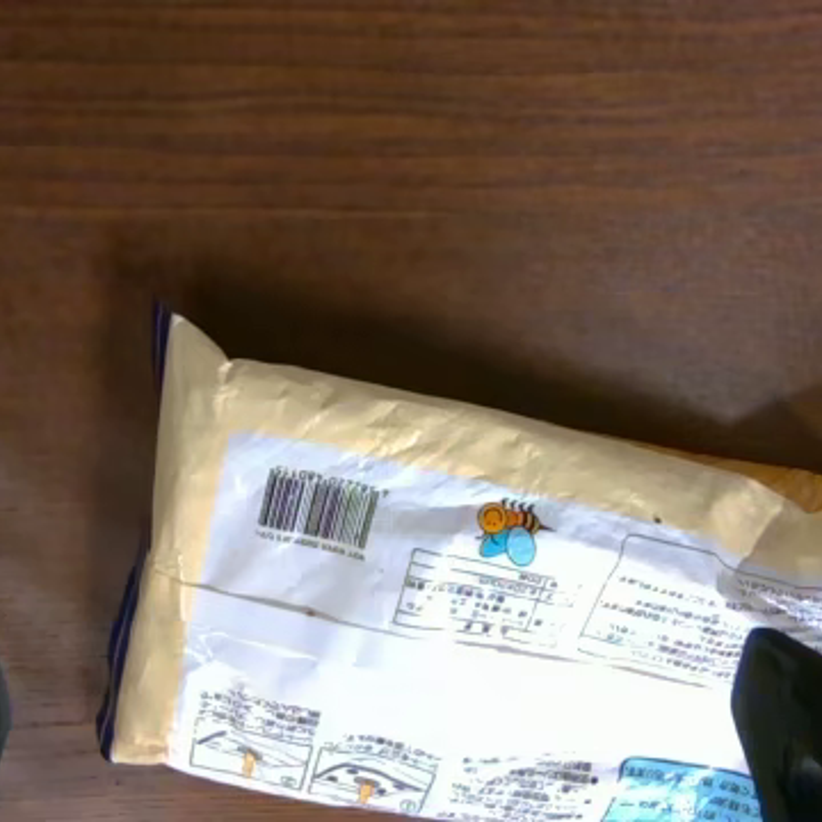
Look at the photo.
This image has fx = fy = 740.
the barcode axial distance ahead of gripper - 70 mm
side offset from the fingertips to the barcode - left 13 mm
